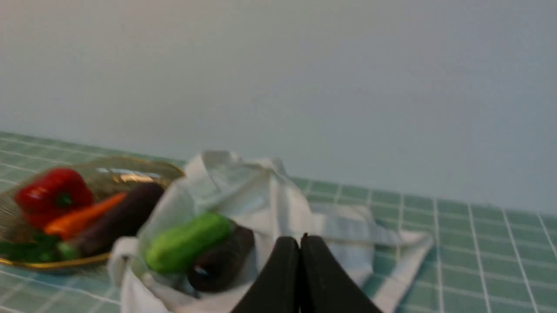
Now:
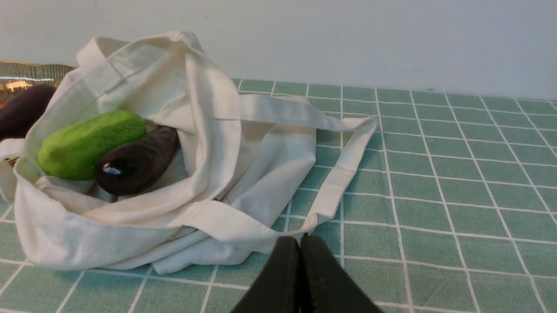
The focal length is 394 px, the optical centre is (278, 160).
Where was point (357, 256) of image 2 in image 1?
out of view
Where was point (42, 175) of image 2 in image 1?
[146, 271]
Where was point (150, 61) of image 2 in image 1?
[240, 177]
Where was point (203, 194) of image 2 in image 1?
hidden
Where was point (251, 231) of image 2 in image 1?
out of view
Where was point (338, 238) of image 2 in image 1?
out of view
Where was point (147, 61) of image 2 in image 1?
[238, 177]
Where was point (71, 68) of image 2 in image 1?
[171, 164]
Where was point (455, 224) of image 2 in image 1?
out of view
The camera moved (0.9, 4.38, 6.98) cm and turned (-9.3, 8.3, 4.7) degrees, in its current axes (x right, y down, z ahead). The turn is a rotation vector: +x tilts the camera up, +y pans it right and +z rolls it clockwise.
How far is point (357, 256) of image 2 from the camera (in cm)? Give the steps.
Match in image 1: out of view, so can't triangulate
Depth by eye ≈ 32.2 cm
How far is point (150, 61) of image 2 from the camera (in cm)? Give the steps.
Match in image 1: (240, 177)
Lens distortion: small
With the camera's turn undone = (240, 177) rotated by (9.3, -8.3, -4.7) degrees = (180, 118)
Shift in y = 118 − 61 = 57 px
Pixels from centre = 118 − 160 = -42 px
Depth = (focal length × move down − pixels from centre × move ahead) / shift = (394 × 4.38 − (-42) × 6.98) / 57 = (1725.72 − (-293.16)) / 57 = 2018.88 / 57 = 35.4 cm
